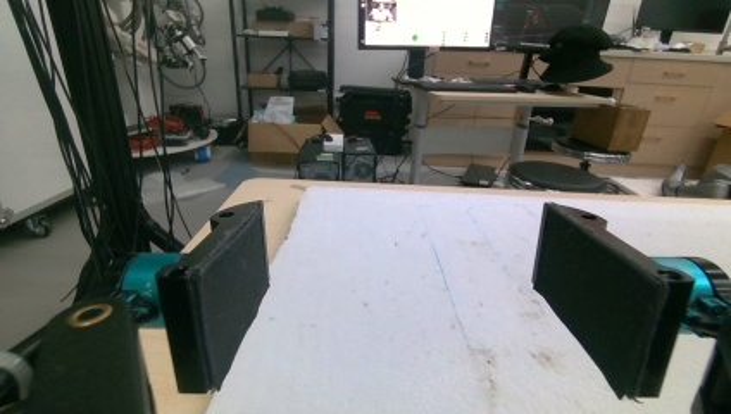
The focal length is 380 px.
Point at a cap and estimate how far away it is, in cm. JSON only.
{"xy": [576, 43], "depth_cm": 150.7}
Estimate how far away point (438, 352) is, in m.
0.219
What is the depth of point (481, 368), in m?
0.210
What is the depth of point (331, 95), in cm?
292.5
